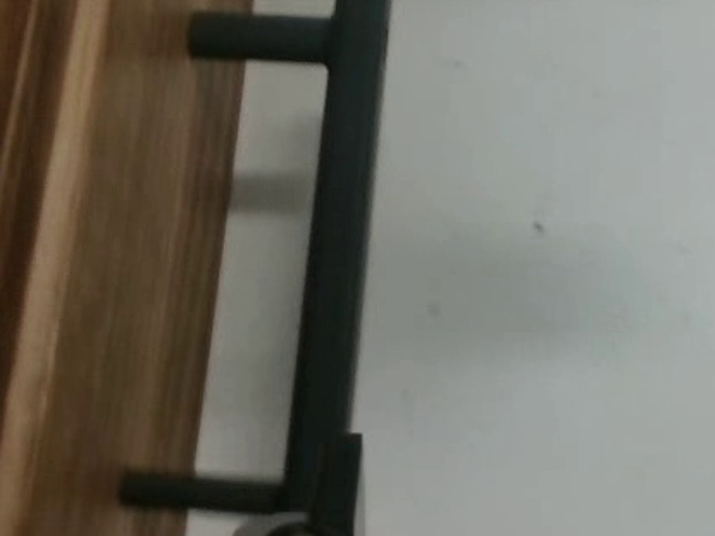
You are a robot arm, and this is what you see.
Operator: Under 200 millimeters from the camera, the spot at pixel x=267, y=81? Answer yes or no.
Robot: no
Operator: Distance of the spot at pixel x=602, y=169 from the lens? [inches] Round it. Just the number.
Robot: 14
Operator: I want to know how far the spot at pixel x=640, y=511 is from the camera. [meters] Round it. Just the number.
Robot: 0.32
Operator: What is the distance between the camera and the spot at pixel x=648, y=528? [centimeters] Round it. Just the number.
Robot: 32
